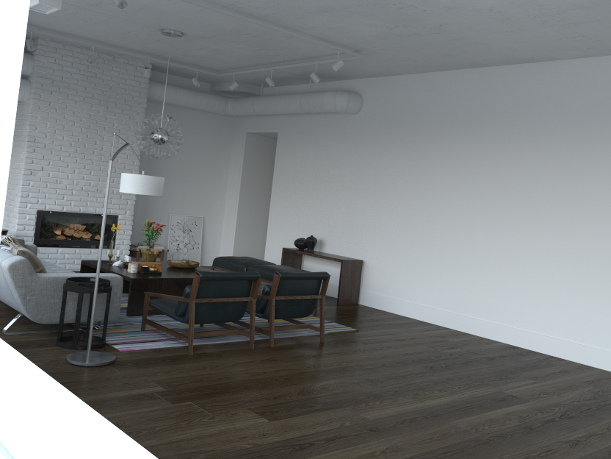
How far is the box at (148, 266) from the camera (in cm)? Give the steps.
Opposite edges: (138, 265), (162, 266)
Actual size ≈ 27.0 cm
Size in pixels = √((162 - 138)² + (266 - 265)²) = 24 px
Focal length ≈ 650 px
Distance = focal length × actual size / size in pixels = 650 × 27.0 / 24 = 731.2 cm
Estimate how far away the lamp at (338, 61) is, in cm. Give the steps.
Opposite edges: (339, 51), (332, 69)
Actual size ≈ 21.7 cm
Size in pixels = √((339 - 332)² + (69 - 51)²) = 19 px
Distance = focal length × actual size / size in pixels = 650 × 21.7 / 19 = 742.4 cm
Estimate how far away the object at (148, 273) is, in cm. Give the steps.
Opposite edges: (139, 273), (161, 274)
Actual size ≈ 24.6 cm
Size in pixels = √((161 - 139)² + (274 - 273)²) = 22 px
Distance = focal length × actual size / size in pixels = 650 × 24.6 / 22 = 726.8 cm
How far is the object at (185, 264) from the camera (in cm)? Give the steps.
Opposite edges: (167, 263), (199, 263)
Actual size ≈ 39.2 cm
Size in pixels = 199 - 167 = 32 px
Distance = focal length × actual size / size in pixels = 650 × 39.2 / 32 = 796.3 cm
